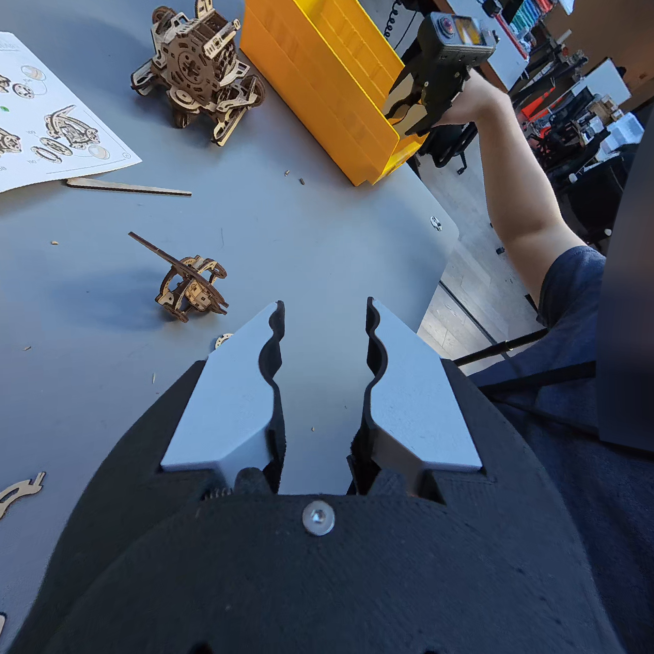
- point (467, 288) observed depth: 214 cm
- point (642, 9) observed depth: 389 cm
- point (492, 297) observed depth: 231 cm
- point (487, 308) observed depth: 220 cm
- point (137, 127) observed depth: 28 cm
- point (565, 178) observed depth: 268 cm
